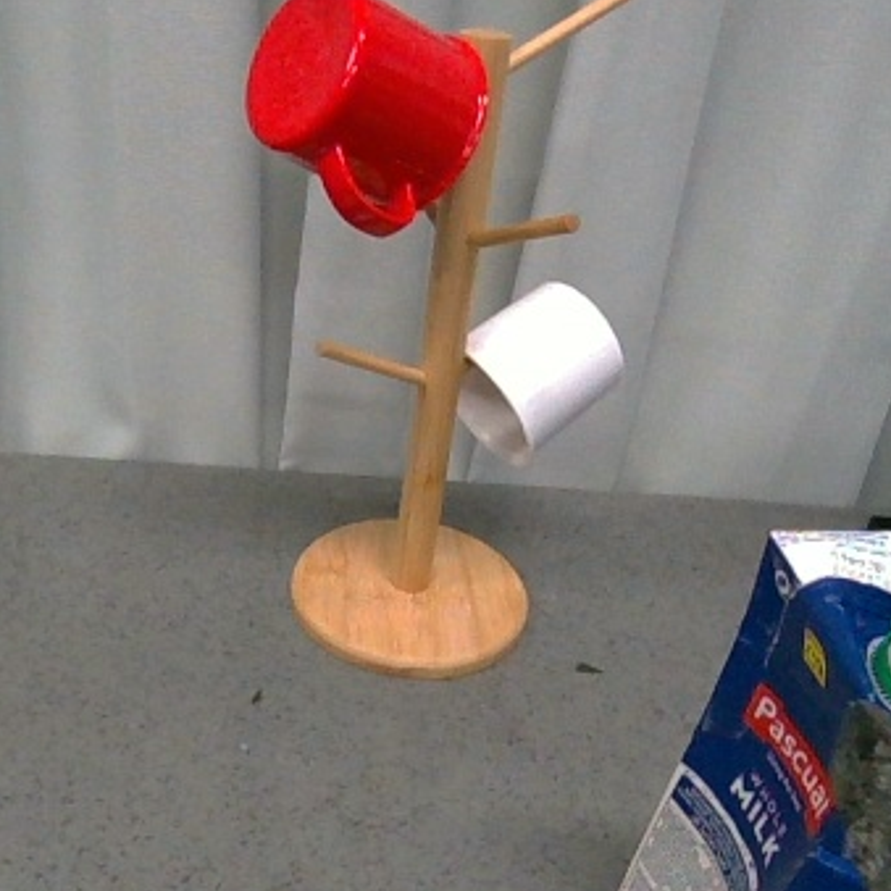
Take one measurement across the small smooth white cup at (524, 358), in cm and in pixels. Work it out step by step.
Real size: about 6.3 cm
Opposite edges: (490, 319), (575, 416)
Apparent size = sqrt((575 - 490)^2 + (416 - 319)^2) = 129 px
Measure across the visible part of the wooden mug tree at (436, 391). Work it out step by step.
Real size: about 29.2 cm
Opposite edges: (390, 670), (497, 33)
Apparent size = sqrt((497 - 390)^2 + (670 - 33)^2) = 646 px
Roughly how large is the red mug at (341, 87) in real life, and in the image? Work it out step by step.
Real size: about 9.2 cm
Opposite edges: (263, 35), (462, 168)
Apparent size = sqrt((462 - 263)^2 + (168 - 35)^2) = 239 px
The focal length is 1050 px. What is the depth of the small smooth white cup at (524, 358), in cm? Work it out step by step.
Distance = focal length * real size / apparent size = 1050 * 6.3 / 129 = 51.3 cm
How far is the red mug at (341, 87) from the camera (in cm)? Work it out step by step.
Distance = focal length * real size / apparent size = 1050 * 9.2 / 239 = 40.4 cm
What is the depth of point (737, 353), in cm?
65.1
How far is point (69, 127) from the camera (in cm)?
59.2
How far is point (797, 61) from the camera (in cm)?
55.2
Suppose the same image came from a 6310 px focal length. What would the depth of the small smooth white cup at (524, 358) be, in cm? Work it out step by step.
Distance = focal length * real size / apparent size = 6310 * 6.3 / 129 = 308.2 cm
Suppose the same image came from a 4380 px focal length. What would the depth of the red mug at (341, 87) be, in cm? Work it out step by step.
Distance = focal length * real size / apparent size = 4380 * 9.2 / 239 = 168.6 cm
